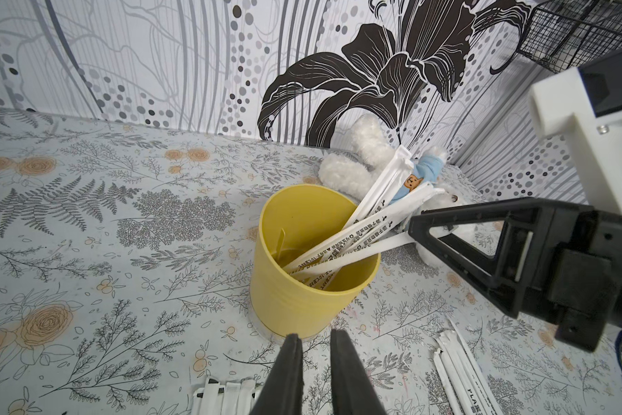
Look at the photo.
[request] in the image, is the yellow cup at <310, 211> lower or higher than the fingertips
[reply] Higher.
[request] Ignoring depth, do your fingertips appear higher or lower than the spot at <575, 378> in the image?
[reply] Higher.
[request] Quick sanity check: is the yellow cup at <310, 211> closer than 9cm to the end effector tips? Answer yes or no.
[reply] No.
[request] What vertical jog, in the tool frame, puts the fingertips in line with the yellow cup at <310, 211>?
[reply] Down: 3.6cm.
